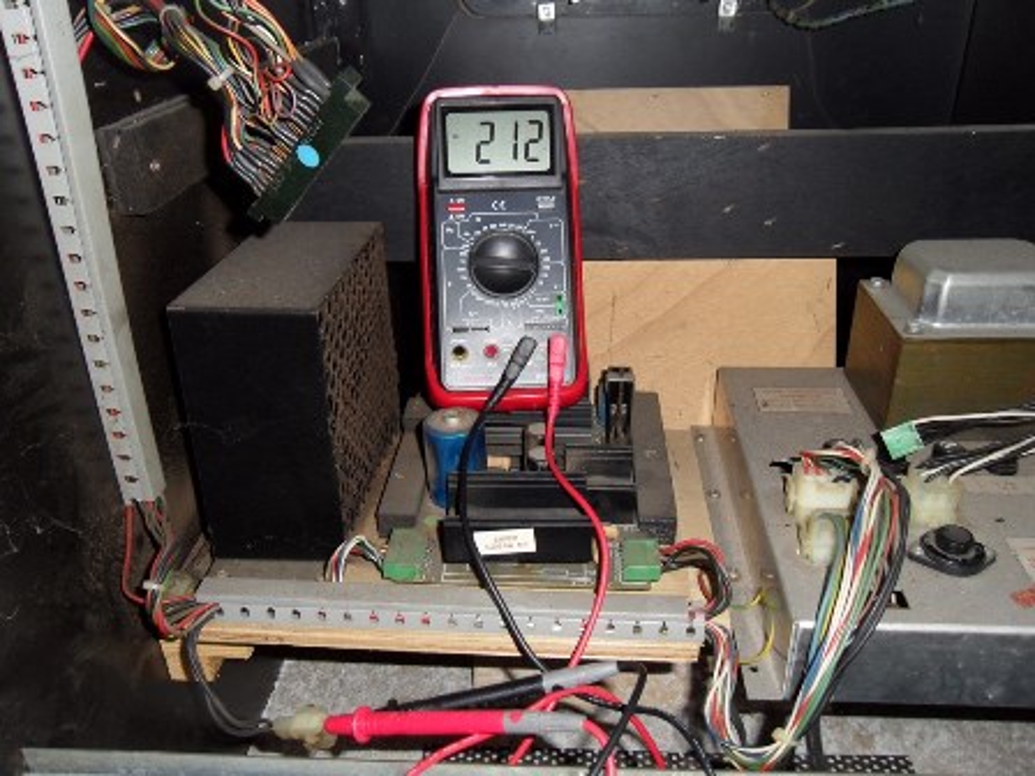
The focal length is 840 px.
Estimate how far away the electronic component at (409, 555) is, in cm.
44.4
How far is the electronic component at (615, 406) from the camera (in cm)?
54.8
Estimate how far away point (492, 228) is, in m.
0.494
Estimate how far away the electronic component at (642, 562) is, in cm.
44.2
